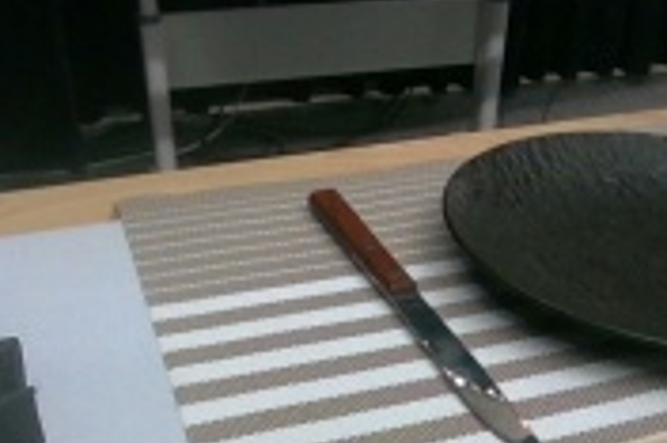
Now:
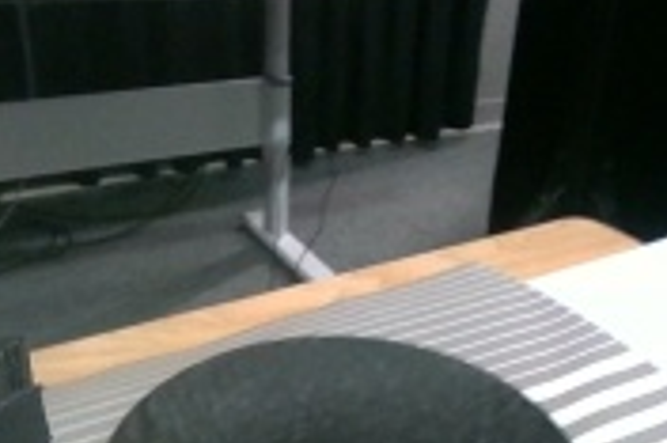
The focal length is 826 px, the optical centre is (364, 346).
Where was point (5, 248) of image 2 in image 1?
[223, 153]
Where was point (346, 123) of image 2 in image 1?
[555, 53]
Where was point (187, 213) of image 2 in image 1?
[391, 132]
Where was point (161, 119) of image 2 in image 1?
[380, 30]
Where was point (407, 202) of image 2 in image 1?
hidden
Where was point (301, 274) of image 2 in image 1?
hidden
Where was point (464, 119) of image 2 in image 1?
out of view
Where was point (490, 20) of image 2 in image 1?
out of view
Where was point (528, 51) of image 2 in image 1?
out of view
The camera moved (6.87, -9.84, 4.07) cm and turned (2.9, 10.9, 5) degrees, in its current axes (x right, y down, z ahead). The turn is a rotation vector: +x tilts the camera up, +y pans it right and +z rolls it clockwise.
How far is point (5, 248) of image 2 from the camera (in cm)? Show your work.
Same point in image 1: (223, 153)
Lens distortion: small
With the camera's turn undone = (223, 153) rotated by (-2.9, -10.9, -5) degrees = (41, 208)
Disparity in y = 208 - 248 = -40 px
Pixels from centre = 208 - 346 = -138 px
Depth = (focal length * move down - pixels from centre * move ahead) / disparity = (826 * (-9.84) - (-138) * 4.07) / (-40) = (-8127.84 - (-561.66)) / (-40) = -7566.18 / (-40) = 189.2 cm
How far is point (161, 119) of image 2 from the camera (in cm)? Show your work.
Same point in image 1: (380, 30)
Lens distortion: small
With the camera's turn undone = (380, 30) rotated by (-2.9, -10.9, -5) degrees = (197, 79)
Disparity in y = 79 - 119 = -40 px
Pixels from centre = 79 - 346 = -267 px
Depth = (focal length * move down - pixels from centre * move ahead) / disparity = (826 * (-9.84) - (-267) * 4.07) / (-40) = (-8127.84 - (-1086.69)) / (-40) = -7041.15 / (-40) = 176.0 cm
